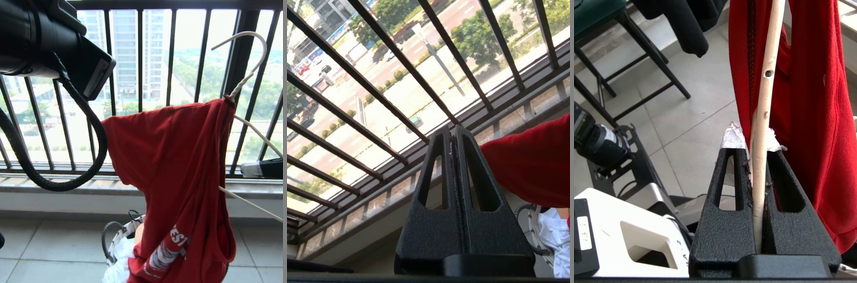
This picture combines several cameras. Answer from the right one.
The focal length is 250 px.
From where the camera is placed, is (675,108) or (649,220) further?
(675,108)

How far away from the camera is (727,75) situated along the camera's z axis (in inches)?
53.03

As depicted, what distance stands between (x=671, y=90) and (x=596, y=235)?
48.79 inches

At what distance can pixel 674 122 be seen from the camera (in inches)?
52.19

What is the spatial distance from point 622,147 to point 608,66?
1.099m

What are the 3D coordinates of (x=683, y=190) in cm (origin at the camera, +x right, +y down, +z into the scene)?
(-13.6, 21.2, 111.2)

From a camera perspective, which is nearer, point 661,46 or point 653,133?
point 653,133

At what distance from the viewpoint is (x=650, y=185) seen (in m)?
0.568

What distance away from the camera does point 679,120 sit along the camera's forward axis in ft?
4.330

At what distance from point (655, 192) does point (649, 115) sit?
93.6 cm

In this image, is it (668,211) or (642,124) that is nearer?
(668,211)

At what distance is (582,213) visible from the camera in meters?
0.297

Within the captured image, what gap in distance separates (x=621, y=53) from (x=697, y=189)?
98.4cm

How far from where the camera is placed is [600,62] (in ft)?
4.960

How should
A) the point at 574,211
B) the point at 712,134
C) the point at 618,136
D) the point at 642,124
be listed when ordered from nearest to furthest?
1. the point at 574,211
2. the point at 618,136
3. the point at 712,134
4. the point at 642,124

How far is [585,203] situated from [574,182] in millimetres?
1208

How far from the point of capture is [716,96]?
130.2cm

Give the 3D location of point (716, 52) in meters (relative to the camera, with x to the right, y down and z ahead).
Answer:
(0.009, -0.513, 1.467)

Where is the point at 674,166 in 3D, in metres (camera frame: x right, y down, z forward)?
(-0.187, 0.114, 1.193)

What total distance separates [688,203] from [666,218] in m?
0.266

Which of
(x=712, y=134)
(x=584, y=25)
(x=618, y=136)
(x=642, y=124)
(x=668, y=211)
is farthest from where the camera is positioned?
(x=642, y=124)

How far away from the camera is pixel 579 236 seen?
27.5cm

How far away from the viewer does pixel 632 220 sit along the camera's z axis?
1.240ft
